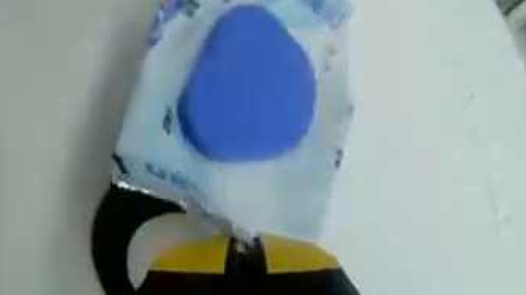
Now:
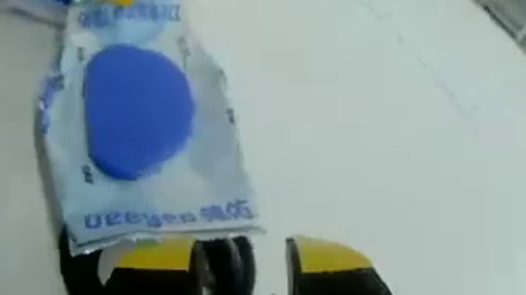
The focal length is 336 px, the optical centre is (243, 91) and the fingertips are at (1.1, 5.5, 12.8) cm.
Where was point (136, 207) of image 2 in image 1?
[204, 187]
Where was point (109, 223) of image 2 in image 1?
[175, 182]
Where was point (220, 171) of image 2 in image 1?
[301, 203]
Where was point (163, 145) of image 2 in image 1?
[258, 146]
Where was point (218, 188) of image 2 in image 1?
[292, 218]
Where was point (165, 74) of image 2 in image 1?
[298, 74]
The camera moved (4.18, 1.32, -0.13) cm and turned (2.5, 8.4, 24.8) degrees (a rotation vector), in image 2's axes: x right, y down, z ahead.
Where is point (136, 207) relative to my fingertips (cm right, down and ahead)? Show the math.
Same point in image 1: (204, 187)
Lens distortion: too large to triangulate
Depth by eye ≈ 17.0 cm
Right of the camera ≈ -5.9 cm
Down from the camera ≈ 6.4 cm
From the fingertips = (right, down, depth) - fingertips = (-5.9, 6.4, 17.0) - (1.1, 5.5, 12.8) = (-7.0, 0.9, 4.2) cm
Between the fingers? no
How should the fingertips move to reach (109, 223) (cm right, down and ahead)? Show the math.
Same point in image 1: (175, 182)
Lens distortion: too large to triangulate
Depth by eye ≈ 16.1 cm
Right of the camera ≈ -7.2 cm
Down from the camera ≈ 7.1 cm
From the fingertips = (right, down, depth) - fingertips = (-7.2, 7.1, 16.1) - (1.1, 5.5, 12.8) = (-8.3, 1.6, 3.3) cm
Between the fingers? no
